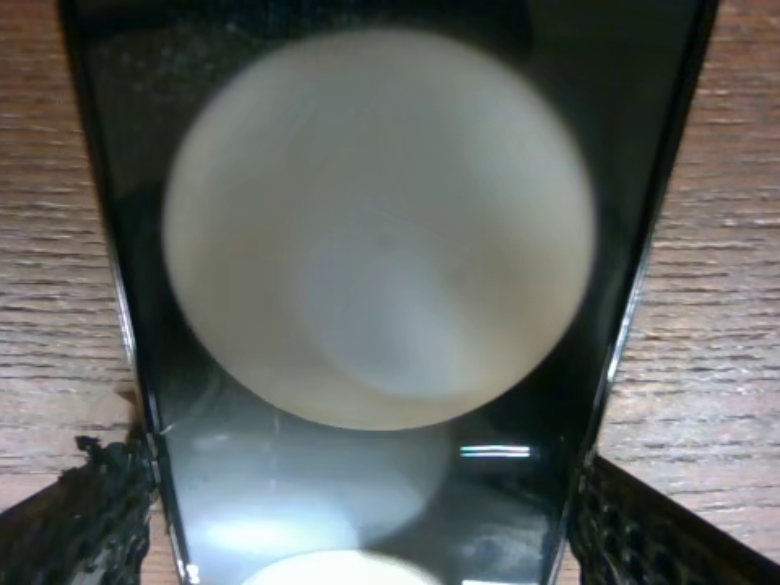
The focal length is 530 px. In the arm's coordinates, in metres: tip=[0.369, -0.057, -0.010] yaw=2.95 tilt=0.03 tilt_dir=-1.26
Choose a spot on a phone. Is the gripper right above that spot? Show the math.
Phone: pixel (442, 496)
Where the gripper would land: (364, 480)
Error right in the picture ≈ 0.014 m
Error up in the picture ≈ -0.001 m
Picture right, in the arm's axes = (cos(yaw), sin(yaw)) = (cos(2.95), sin(2.95)) = (-0.982, 0.190)
Picture up, in the arm's axes = (-sin(yaw), cos(yaw)) = (-0.190, -0.982)
Move = error right × picture right + error up × picture up = 0.014 × (-0.982, 0.190) + (-0.001) × (-0.190, -0.982) = (-0.014, 0.004) m
New position = tip + move = (0.369, -0.057) + (-0.014, 0.004) = (0.355, -0.053) m
Distance to move = √((-0.014)² + 0.004²) = 0.015 m
Lined up (within 0.02 m)? 0.015 < 0.02, so yes
